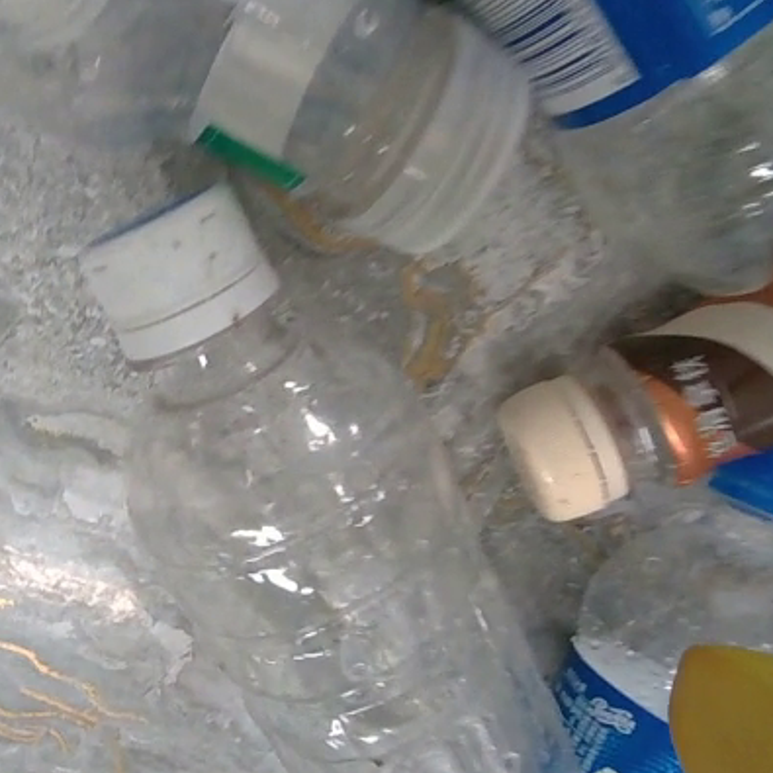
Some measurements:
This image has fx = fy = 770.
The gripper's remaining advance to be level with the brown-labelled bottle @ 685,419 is 7.8 centimeters.
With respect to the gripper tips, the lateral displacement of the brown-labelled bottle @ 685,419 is 8.4 centimeters right.
